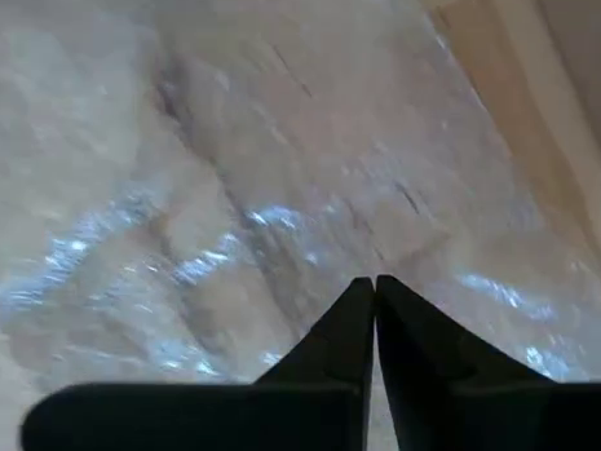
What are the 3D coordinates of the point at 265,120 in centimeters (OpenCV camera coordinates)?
(-1.2, -3.8, 15.4)

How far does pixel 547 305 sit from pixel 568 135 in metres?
0.07

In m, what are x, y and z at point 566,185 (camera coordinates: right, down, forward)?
(0.104, -0.016, 0.153)

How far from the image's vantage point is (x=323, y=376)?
0.06 m

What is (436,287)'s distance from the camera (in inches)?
6.09

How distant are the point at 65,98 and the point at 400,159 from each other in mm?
122

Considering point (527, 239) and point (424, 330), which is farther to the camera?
point (527, 239)

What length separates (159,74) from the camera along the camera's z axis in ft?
0.51

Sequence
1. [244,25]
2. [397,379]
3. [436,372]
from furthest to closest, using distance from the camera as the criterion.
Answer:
1. [244,25]
2. [397,379]
3. [436,372]

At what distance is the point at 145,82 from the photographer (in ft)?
0.51

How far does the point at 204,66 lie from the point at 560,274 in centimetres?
15.6

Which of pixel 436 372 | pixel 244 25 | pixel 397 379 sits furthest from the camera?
pixel 244 25

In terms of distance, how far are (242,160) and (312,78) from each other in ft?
0.13

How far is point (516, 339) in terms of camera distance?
155mm

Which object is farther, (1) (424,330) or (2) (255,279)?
(2) (255,279)

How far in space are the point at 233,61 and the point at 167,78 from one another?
0.079 ft

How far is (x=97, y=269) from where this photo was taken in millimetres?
156

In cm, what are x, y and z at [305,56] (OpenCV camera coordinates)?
(0.2, -6.2, 15.3)

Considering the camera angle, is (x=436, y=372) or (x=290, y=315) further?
(x=290, y=315)

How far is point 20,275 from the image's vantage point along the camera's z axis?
0.16 m

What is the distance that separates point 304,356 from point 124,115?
125mm

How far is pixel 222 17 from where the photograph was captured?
0.502 ft

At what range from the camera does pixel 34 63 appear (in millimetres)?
155
